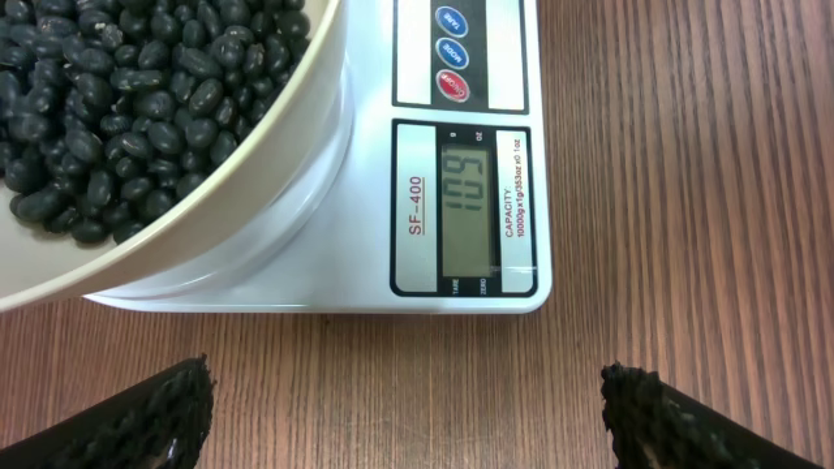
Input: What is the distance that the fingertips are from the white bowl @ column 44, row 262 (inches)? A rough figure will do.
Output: 5
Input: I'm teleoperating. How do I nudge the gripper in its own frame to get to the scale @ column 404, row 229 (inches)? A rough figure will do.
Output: left 0, up 0 and forward 3
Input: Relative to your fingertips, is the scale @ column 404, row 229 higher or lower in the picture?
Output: higher
